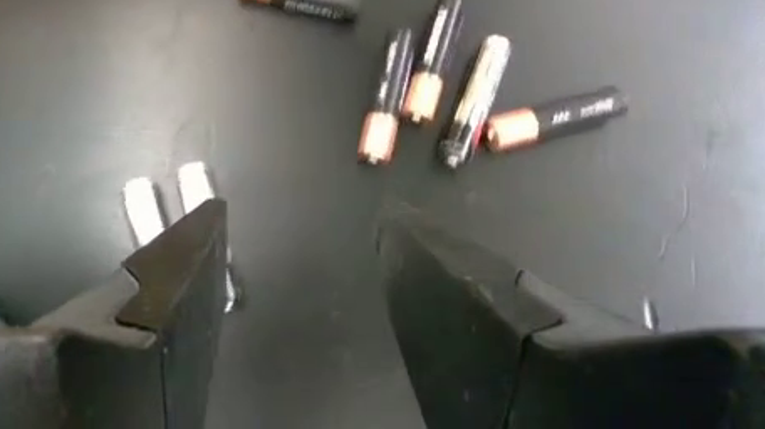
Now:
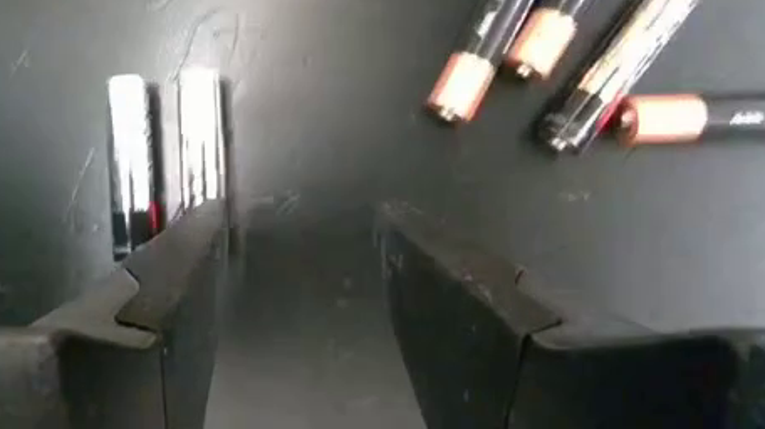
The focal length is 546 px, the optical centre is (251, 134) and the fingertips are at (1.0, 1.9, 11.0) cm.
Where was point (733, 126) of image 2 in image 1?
[555, 125]
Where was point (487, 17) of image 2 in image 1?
[382, 85]
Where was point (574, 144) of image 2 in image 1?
[462, 158]
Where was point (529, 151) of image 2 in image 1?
[437, 171]
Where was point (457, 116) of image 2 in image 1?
[380, 158]
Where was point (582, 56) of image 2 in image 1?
[452, 99]
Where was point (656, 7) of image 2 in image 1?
[487, 59]
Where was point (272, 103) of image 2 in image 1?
[246, 177]
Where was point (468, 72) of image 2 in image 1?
[380, 126]
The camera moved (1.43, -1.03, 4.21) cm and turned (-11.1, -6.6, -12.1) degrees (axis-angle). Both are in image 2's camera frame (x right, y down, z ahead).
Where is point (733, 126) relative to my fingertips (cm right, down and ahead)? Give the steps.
Match in image 1: (555, 125)
Lens distortion: small
Corrected for the turn = (555, 125) rotated by (11.1, 6.6, 12.1) degrees = (653, 91)
Parallax in x = 653 - 733 = -80 px
Pixels from centre = 653 - 251 = 402 px
Depth = (focal length * move right - pixels from centre * move ahead) / parallax = (546 * 1.43 - 402 * 4.21) / (-80) = (780.78 - 1692.42) / (-80) = -911.64 / (-80) = 11.4 cm
Right of the camera = (x - centre x) * depth / focal length = (733 - 251) * 11.4 / 546 = 10.1 cm
Down from the camera = (y - centre y) * depth / focal length = (126 - 134) * 11.4 / 546 = -0.2 cm
From the fingertips = (right, down, depth) - fingertips = (10.1, -0.2, 11.4) - (1.0, 1.9, 11.0) = (9.1, -2.1, 0.4) cm
Would closing now pinch that exact spot? no
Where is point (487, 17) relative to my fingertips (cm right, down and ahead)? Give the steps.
Match in image 1: (382, 85)
Lens distortion: small, but the parallax is too slight for a reliable depth
Depth by eye ~ 12.0 cm
Right of the camera = (x - centre x) * depth / focal length = (487 - 251) * 12.0 / 546 = 5.2 cm
Down from the camera = (y - centre y) * depth / focal length = (17 - 134) * 12.0 / 546 = -2.6 cm
From the fingertips = (right, down, depth) - fingertips = (5.2, -2.6, 12.0) - (1.0, 1.9, 11.0) = (4.2, -4.5, 1.0) cm
Would closing now pinch that exact spot? no
